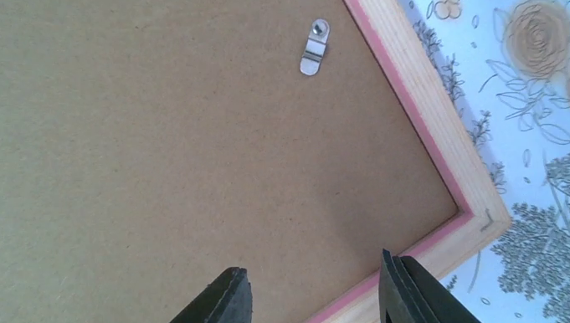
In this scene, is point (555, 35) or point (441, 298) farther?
point (555, 35)

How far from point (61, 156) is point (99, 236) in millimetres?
33

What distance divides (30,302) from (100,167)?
0.057 m

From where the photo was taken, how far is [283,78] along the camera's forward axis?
5.72 inches

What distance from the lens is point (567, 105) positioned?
171 mm

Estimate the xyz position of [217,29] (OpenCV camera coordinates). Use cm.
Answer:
(-2.6, -5.1, 14.1)

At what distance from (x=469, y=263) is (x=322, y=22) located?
0.438ft

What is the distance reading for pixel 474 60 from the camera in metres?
0.164

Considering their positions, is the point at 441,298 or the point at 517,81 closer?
the point at 441,298

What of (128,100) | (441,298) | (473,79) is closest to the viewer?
(441,298)

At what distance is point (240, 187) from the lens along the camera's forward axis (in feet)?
0.481

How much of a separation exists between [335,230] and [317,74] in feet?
0.216

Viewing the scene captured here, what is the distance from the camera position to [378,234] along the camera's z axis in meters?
0.154

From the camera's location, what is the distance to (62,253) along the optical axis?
141 millimetres

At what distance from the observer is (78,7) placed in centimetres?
13.6

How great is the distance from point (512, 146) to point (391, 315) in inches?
5.05

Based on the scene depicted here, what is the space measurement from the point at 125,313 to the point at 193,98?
89mm

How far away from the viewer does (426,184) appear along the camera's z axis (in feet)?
0.509

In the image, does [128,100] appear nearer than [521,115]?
Yes

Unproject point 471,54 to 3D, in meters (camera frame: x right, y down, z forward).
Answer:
(0.088, -0.051, 0.164)

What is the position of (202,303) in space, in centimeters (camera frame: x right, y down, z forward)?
(-1.6, 2.8, 7.2)

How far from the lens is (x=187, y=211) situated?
0.145m

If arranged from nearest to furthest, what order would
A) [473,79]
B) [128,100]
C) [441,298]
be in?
1. [441,298]
2. [128,100]
3. [473,79]
